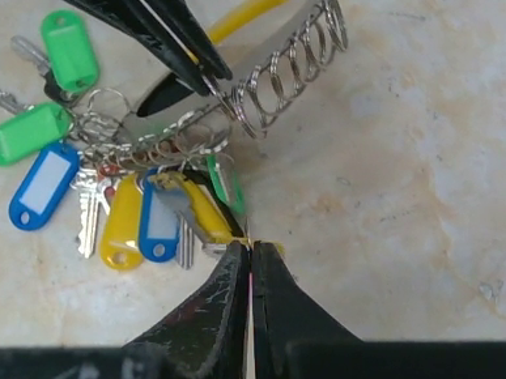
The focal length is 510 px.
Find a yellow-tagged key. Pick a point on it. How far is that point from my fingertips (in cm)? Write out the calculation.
Where the fingertips would meet: at (255, 254), depth ≈ 14.9 cm
Yellow-tagged key: at (118, 245), depth ≈ 24.9 cm
Forward = object depth − fingertip depth = 24.9 − 14.9 = 10.0 cm
Right of the fingertips ≈ -6.9 cm
Down from the fingertips ≈ 0.9 cm
Straight-line distance = √(forward² + right² + down²) = √(10.0² + (-6.9)² + 0.9²) = 12.2 cm
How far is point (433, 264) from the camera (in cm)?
24.7
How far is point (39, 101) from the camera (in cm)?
26.8
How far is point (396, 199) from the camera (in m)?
0.253
